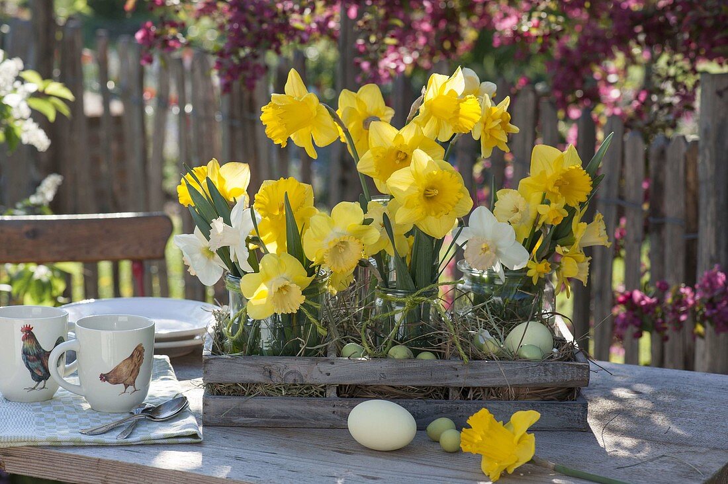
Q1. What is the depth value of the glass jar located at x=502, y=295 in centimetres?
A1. Close to 132 centimetres.

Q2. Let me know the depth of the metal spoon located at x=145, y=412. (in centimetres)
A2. Estimated at 125 centimetres.

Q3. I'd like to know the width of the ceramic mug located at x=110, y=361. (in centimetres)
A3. I'd say 10 centimetres.

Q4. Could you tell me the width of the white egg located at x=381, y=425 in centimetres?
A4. Around 5 centimetres, I'd say.

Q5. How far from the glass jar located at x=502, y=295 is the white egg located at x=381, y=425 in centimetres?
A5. roughly 22 centimetres

